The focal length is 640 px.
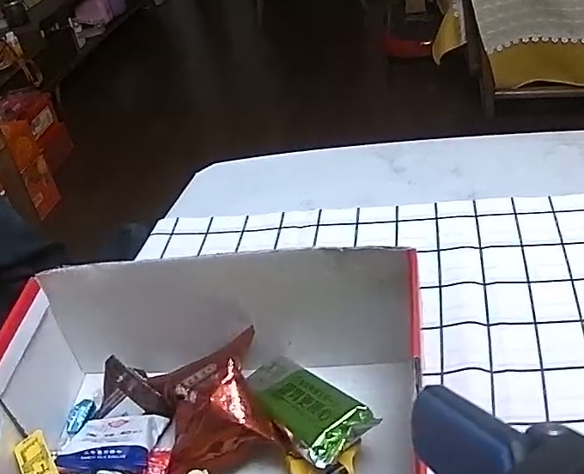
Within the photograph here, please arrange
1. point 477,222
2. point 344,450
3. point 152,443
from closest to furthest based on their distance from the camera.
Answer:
1. point 344,450
2. point 152,443
3. point 477,222

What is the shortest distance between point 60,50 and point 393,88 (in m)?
1.75

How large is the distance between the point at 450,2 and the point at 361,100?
511 millimetres

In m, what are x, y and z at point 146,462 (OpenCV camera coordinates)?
(-0.087, 0.139, 0.369)

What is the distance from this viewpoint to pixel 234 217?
2.138 feet

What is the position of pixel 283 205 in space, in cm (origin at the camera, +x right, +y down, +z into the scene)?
(-0.8, -3.2, 65.0)

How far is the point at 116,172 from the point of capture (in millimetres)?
2341

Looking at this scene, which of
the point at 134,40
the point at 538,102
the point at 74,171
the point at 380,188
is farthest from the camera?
the point at 134,40

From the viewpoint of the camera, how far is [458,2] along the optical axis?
2.02 metres

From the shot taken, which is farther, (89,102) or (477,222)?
(89,102)

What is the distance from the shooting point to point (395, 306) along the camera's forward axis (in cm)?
42.3

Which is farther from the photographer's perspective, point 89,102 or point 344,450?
point 89,102

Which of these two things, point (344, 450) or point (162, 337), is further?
point (162, 337)

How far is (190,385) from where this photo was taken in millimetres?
404

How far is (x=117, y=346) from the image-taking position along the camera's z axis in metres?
0.48

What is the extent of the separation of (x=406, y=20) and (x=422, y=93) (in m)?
0.59

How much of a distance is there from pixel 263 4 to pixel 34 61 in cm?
145.1

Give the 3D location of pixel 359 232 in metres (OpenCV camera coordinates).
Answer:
(0.062, -0.004, 0.592)

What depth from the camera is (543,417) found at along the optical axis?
1.292ft

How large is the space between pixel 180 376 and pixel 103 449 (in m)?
0.08

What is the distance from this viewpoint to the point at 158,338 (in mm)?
470

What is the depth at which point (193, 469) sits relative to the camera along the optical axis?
386 millimetres

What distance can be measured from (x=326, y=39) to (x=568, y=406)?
281.3 cm
